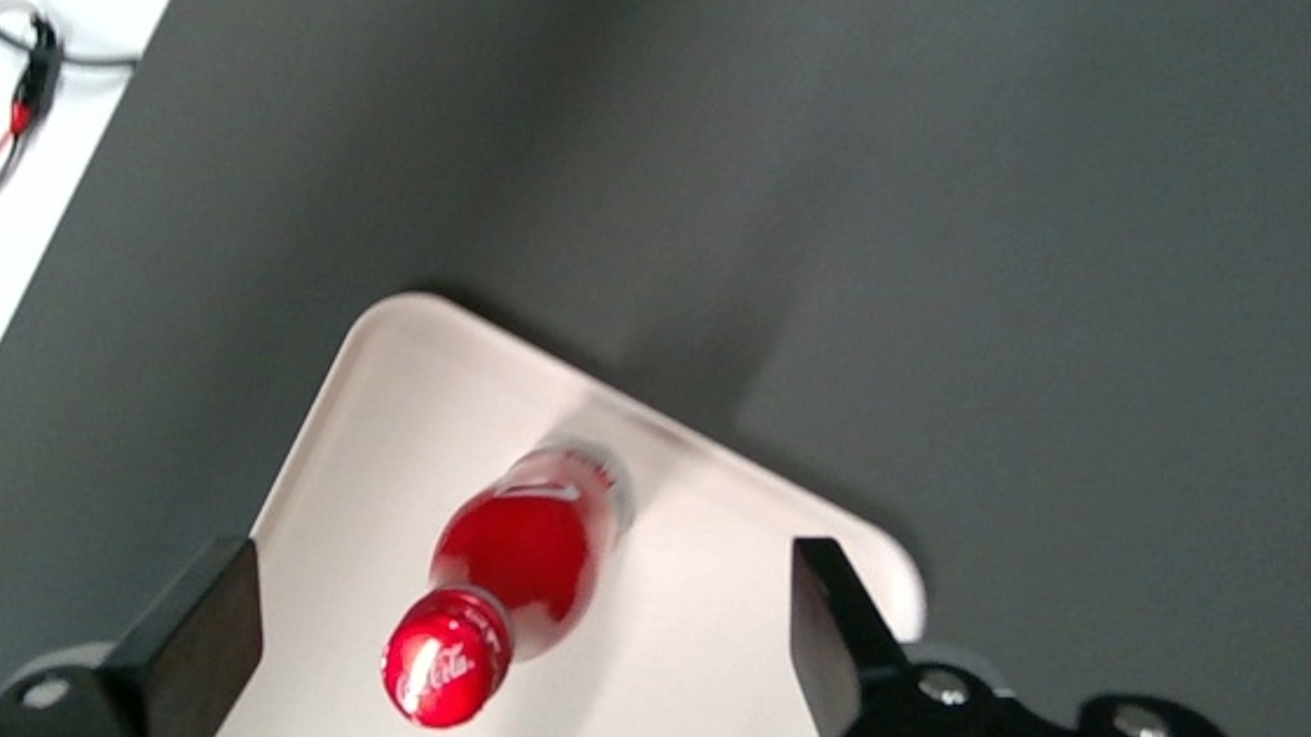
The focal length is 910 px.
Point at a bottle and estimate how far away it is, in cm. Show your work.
Position in the image: (518, 558)
Opposite edges: (435, 547), (577, 619)
Span in the image = √((577 − 435)² + (619 − 547)²) = 159 px
Physical span ≈ 4.6 cm
Depth = focal length × physical span ÷ span in the image = 910 × 4.6 ÷ 159 = 26.3 cm
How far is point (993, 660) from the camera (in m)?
0.360
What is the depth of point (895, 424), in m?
0.371
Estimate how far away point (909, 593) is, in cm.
36.2
